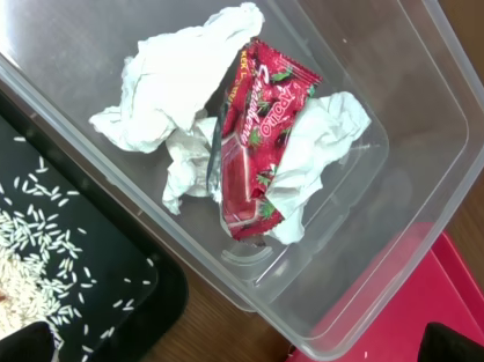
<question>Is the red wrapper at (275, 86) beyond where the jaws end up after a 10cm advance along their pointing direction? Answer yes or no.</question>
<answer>Yes</answer>
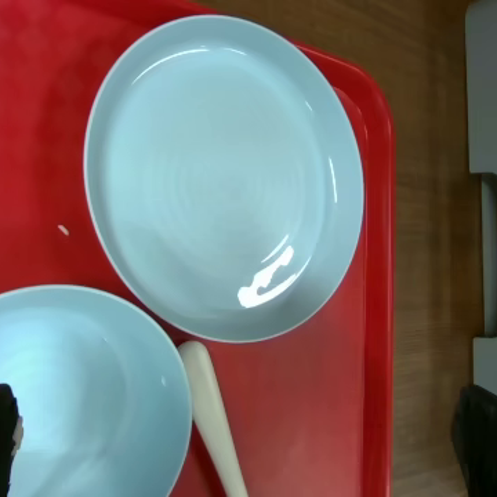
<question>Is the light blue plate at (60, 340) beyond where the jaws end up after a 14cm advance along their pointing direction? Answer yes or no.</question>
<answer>No</answer>
